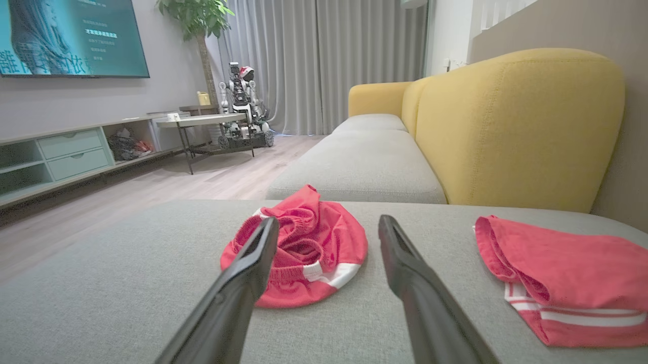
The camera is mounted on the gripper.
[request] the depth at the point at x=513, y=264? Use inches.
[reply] 11.2 in
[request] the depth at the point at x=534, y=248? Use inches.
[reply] 11.7 in
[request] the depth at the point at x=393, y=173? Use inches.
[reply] 31.0 in
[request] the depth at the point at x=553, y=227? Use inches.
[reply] 16.7 in
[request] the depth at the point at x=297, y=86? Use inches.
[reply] 152.4 in
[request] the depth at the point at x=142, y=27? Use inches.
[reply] 101.7 in
